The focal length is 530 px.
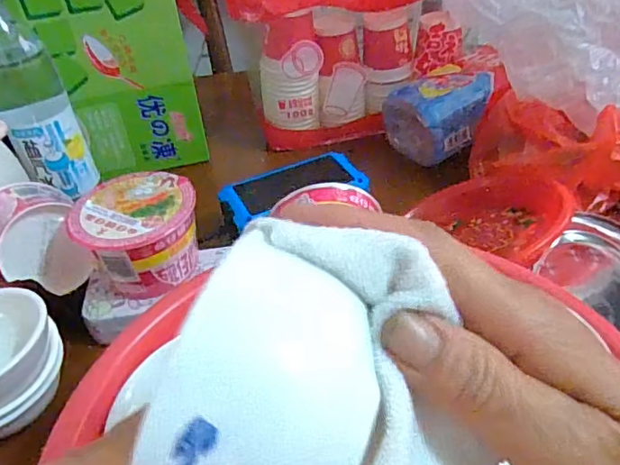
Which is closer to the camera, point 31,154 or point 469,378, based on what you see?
point 469,378

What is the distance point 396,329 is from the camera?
14.6 cm

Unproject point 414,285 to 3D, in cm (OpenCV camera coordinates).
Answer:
(2.9, 1.5, 14.7)

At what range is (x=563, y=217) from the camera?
1.307 feet

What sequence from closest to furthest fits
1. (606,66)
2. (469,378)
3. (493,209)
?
(469,378)
(606,66)
(493,209)

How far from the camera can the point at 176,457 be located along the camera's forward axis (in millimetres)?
117

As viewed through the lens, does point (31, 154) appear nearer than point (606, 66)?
No

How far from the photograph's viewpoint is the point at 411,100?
57.2cm

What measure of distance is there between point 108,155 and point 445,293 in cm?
55.6

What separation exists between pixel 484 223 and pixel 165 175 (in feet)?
0.934

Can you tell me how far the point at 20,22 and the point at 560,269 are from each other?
578 mm

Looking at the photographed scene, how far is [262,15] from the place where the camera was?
0.572 m

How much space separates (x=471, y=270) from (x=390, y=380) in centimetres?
4.1

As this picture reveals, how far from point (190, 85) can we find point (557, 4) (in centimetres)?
37.6

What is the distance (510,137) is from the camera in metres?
0.505

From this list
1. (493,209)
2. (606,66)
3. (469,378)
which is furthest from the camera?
(493,209)

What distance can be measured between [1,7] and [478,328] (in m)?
0.483

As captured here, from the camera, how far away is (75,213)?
42.1cm

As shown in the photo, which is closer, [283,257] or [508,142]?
[283,257]

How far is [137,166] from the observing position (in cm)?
63.6

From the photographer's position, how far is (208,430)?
0.384 feet

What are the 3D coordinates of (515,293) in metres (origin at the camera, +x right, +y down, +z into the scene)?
(0.059, 0.018, 0.152)

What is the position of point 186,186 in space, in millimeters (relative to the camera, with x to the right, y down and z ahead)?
(-102, -38, 437)
